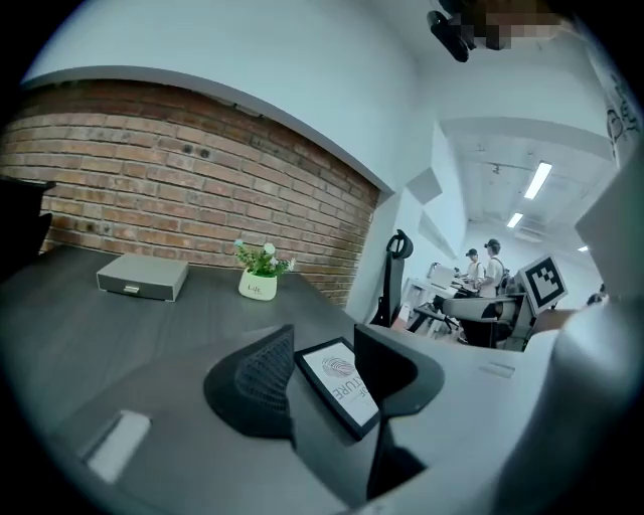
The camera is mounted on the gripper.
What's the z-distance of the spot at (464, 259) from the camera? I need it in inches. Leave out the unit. 153.8
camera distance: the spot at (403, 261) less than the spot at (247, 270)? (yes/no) no
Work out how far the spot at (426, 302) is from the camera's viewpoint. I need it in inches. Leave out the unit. 107.7
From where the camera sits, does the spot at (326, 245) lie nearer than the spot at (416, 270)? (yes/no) yes
